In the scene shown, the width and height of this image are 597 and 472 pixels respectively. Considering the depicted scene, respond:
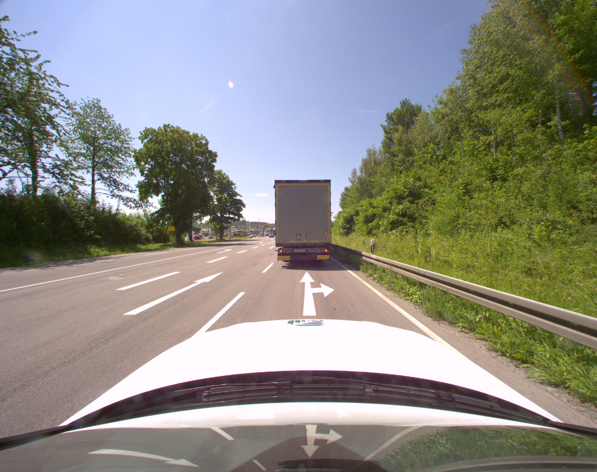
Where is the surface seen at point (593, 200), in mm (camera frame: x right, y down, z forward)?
(7826, -909, 6001)

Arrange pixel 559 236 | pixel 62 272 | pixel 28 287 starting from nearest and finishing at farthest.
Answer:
pixel 559 236
pixel 28 287
pixel 62 272

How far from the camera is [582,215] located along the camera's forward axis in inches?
247

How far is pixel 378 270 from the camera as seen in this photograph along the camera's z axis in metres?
7.39

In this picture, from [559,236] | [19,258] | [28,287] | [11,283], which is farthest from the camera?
[19,258]

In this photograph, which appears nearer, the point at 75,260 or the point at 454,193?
the point at 454,193

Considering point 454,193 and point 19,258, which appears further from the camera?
point 19,258

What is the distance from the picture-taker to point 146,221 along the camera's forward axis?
36633mm

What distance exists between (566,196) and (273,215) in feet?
32.3

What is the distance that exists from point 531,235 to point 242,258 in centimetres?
1331

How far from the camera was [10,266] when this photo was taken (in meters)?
12.4

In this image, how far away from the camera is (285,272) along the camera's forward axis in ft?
29.7

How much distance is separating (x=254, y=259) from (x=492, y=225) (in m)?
11.8

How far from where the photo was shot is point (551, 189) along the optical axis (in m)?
7.07

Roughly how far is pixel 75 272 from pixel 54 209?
16.4m

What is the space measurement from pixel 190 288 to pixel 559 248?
965 centimetres

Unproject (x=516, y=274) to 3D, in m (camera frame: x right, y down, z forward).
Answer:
(5.20, 0.96, 5.42)

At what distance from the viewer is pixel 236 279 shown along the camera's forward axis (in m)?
7.69

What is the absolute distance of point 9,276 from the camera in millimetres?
8821

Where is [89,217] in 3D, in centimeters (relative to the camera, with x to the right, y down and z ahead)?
(-2150, -171, 2257)

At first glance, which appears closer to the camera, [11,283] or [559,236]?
[559,236]

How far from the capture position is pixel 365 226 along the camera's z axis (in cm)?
2704

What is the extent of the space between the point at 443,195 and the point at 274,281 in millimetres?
12825
